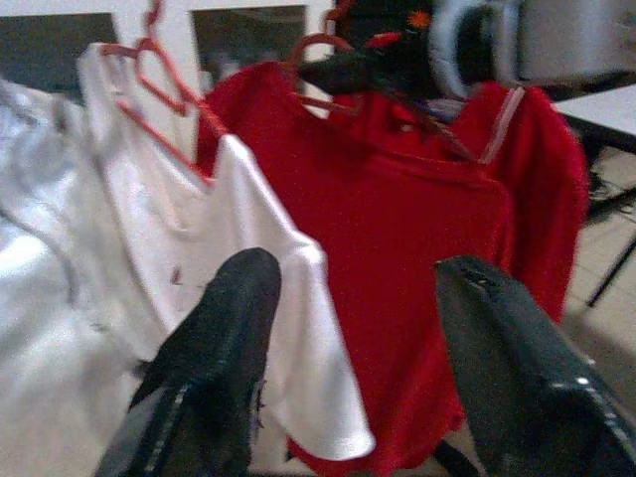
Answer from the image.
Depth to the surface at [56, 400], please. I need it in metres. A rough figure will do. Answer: 0.21 m
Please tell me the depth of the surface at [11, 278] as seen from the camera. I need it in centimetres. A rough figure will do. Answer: 19 cm
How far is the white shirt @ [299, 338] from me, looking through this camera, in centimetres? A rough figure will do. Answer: 25 cm
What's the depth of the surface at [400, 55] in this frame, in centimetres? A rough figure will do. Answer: 29 cm
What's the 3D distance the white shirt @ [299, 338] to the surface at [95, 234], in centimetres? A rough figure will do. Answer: 17 cm
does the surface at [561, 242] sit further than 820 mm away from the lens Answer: No
